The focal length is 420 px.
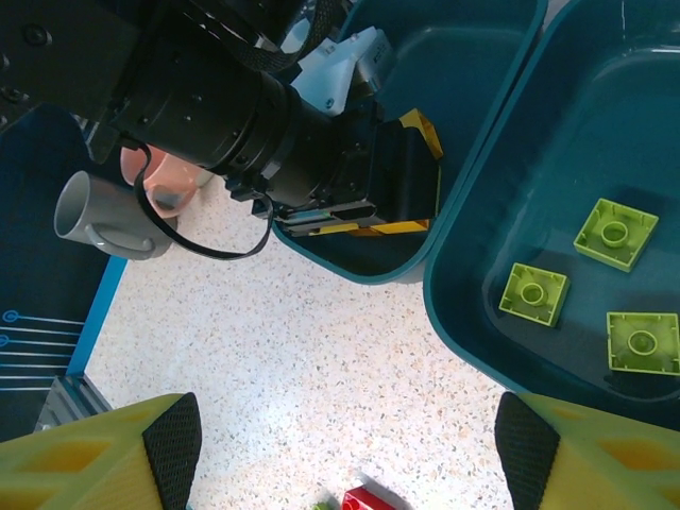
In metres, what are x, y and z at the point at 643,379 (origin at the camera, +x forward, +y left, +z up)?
(0.231, -0.169, -0.068)

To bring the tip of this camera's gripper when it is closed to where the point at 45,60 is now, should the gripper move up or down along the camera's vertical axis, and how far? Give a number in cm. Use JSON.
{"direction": "up", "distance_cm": 9.5}

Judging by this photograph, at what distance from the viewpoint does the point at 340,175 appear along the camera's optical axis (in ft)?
0.739

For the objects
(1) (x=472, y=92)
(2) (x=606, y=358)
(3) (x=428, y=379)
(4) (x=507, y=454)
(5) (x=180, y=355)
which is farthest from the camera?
(5) (x=180, y=355)

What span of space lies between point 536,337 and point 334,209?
0.157 m

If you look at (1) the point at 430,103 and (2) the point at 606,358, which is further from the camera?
(1) the point at 430,103

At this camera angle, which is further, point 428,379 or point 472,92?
point 472,92

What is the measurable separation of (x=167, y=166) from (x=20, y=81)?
34.9cm

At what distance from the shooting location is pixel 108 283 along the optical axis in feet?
2.048

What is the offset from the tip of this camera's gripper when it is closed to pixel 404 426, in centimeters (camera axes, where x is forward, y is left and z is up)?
(21.7, -4.5, -9.0)

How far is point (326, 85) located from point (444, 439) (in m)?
0.250

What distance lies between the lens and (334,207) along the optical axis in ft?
0.748

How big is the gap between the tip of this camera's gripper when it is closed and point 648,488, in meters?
0.055

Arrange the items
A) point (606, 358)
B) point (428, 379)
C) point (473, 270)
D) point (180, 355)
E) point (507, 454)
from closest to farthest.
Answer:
point (507, 454)
point (606, 358)
point (473, 270)
point (428, 379)
point (180, 355)

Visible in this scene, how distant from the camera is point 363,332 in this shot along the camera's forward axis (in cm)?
34.8

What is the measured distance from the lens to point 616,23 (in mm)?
258

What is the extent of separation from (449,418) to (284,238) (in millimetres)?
182

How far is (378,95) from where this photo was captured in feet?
1.287

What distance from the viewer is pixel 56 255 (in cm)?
59.7

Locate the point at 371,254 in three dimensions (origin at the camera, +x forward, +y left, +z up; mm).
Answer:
(354, -25, 4)

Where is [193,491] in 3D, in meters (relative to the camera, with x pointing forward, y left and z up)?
(0.418, 0.150, -0.235)

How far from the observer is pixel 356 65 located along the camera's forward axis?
0.250 meters

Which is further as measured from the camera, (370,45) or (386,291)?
(386,291)

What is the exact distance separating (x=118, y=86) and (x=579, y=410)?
0.549 feet

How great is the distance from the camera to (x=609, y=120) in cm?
27.4

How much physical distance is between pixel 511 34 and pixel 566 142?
107 mm

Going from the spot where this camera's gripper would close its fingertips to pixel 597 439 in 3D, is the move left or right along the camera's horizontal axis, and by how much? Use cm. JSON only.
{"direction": "right", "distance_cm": 4.1}
